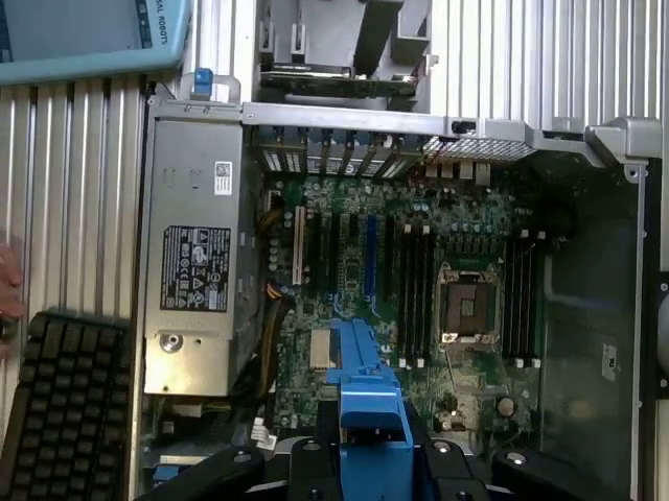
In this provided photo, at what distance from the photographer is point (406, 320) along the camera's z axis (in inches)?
18.51

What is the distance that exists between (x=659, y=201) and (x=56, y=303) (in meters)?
0.611

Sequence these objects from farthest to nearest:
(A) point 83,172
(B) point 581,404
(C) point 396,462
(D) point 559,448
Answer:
(A) point 83,172, (D) point 559,448, (B) point 581,404, (C) point 396,462

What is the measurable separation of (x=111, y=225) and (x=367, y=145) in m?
0.314

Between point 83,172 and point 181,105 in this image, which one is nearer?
point 181,105

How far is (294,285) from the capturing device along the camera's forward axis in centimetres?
46.1

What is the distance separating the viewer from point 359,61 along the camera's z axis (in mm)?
467

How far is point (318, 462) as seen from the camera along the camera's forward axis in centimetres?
9.2

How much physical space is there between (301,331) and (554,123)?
32.2 centimetres

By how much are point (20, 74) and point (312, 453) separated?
1.766 feet

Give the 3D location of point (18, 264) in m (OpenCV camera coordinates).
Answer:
(-0.361, 0.011, 0.466)

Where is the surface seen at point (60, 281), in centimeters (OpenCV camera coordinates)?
(-31.6, 3.0, 47.1)

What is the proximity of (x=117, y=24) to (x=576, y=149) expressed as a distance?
18.90 inches

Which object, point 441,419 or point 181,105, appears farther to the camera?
point 441,419

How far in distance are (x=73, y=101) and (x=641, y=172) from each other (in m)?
0.589

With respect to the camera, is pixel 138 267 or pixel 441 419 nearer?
pixel 138 267

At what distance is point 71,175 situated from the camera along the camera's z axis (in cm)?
47.2

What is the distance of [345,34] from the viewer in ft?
1.580

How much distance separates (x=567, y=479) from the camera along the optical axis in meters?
0.088

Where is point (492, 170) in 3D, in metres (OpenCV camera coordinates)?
(0.185, -0.099, 0.477)

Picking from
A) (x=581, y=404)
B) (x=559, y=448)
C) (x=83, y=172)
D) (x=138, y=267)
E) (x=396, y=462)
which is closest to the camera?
(x=396, y=462)

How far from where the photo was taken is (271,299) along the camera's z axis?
43.2cm

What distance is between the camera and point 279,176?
1.523 feet
